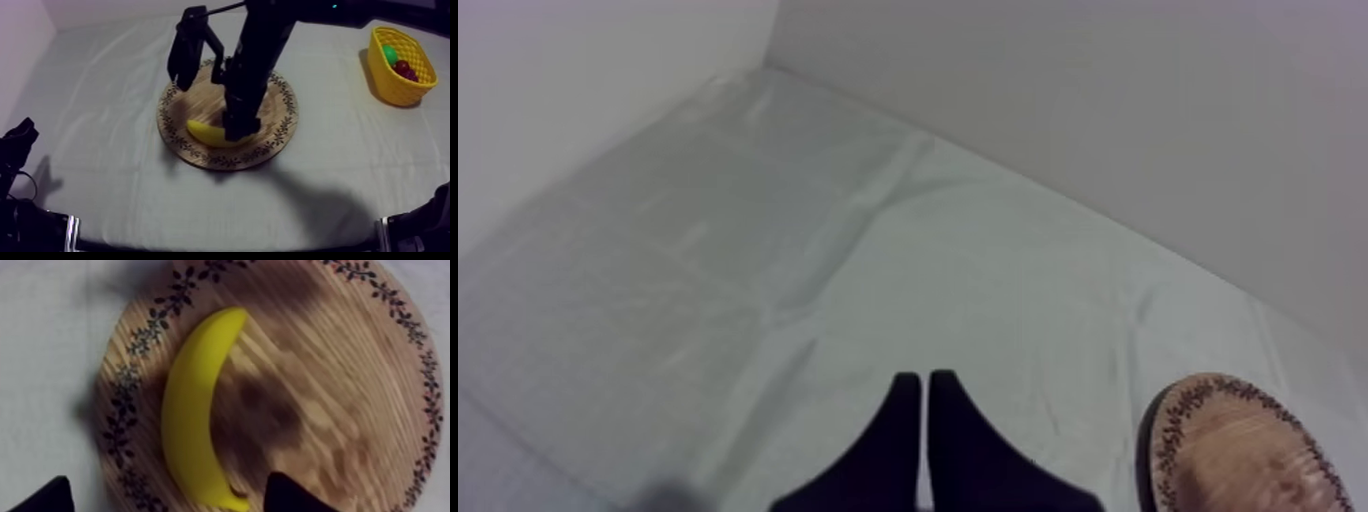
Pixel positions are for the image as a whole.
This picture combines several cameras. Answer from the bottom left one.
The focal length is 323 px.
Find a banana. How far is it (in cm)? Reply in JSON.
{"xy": [195, 416], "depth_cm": 20.2}
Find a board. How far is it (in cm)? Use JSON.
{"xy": [333, 398], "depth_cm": 23.1}
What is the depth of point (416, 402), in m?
0.227
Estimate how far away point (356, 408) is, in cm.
23.2
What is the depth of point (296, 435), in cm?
23.5
